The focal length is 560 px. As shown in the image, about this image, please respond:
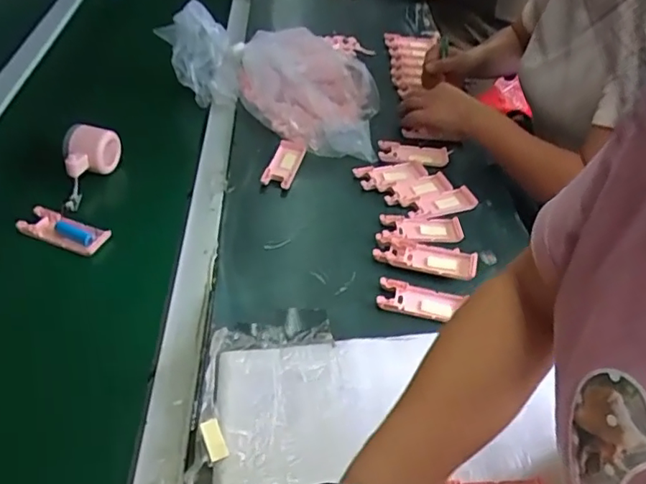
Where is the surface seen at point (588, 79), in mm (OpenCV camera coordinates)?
(375, -230, 794)

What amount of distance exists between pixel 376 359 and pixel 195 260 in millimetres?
236

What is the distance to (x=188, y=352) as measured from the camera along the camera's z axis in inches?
22.46

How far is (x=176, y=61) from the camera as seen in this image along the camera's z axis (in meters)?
0.860

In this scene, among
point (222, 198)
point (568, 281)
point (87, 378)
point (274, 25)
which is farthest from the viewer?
point (274, 25)

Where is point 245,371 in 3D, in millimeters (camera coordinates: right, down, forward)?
(-75, 125, 543)

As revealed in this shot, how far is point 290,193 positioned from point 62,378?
0.442m

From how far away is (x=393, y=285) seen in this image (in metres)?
0.656

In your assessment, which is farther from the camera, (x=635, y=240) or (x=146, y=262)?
(x=146, y=262)

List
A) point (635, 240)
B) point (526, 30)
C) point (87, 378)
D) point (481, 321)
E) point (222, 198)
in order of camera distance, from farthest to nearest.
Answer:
1. point (526, 30)
2. point (87, 378)
3. point (222, 198)
4. point (481, 321)
5. point (635, 240)

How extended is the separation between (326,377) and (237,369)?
0.286ft

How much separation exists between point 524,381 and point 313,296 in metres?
0.304

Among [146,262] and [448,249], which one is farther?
[146,262]

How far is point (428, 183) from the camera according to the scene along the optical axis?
2.651 ft

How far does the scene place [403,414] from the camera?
0.364 m

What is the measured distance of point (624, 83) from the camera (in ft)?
2.403

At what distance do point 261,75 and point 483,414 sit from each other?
649 mm

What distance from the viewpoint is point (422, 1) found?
1304mm

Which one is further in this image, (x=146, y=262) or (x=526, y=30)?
(x=526, y=30)

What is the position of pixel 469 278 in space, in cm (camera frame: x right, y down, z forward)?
(17.4, 4.3, 67.0)

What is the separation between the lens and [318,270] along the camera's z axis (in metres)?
0.674

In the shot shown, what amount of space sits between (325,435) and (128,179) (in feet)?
1.659

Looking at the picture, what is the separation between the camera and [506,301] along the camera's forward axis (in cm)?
38.5
